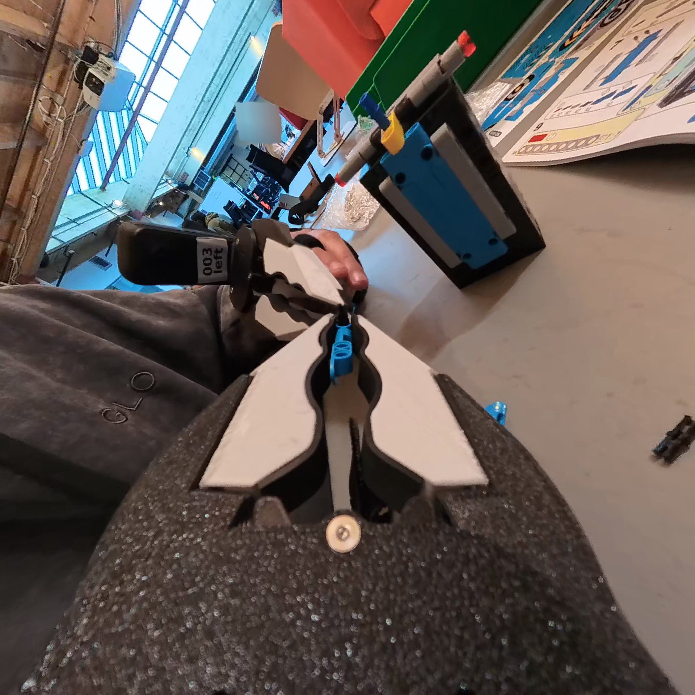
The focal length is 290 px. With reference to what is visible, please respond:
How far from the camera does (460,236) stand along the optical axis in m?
0.170

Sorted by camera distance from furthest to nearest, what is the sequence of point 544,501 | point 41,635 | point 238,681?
1. point 41,635
2. point 544,501
3. point 238,681

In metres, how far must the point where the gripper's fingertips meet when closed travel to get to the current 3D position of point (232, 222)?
4.654

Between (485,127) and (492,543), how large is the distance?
38.4 cm

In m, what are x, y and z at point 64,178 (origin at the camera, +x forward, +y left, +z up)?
(3.990, 3.871, 2.316)

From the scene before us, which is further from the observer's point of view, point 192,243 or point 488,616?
point 192,243

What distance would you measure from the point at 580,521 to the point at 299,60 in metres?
1.231

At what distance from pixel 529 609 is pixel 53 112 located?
5840 mm

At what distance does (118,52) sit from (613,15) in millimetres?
5631

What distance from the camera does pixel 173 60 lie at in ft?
15.749

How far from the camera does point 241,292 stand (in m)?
0.250

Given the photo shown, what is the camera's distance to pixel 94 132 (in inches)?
190.58

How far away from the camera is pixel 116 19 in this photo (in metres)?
3.372

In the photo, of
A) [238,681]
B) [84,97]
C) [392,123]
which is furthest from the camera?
[84,97]

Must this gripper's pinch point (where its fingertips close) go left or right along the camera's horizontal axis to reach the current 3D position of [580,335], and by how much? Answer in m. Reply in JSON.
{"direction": "right", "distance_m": 0.111}

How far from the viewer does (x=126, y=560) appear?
0.052 m

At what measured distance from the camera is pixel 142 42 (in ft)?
14.377

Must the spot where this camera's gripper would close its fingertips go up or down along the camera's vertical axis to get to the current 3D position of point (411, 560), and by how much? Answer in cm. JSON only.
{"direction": "down", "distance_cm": 5.0}

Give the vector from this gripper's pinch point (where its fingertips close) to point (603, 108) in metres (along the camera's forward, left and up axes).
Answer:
(0.035, -0.165, 0.138)

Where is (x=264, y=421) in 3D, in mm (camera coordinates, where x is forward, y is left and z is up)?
(78, 22, -20)

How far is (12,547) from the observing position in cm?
18.5

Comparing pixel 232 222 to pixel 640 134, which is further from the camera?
pixel 232 222

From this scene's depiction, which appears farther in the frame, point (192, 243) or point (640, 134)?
point (192, 243)

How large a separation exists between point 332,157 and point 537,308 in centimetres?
101.4

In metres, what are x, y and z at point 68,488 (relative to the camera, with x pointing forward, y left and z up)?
(0.213, 0.204, -0.103)

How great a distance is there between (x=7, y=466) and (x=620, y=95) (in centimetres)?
46.8

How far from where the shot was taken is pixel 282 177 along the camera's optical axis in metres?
3.040
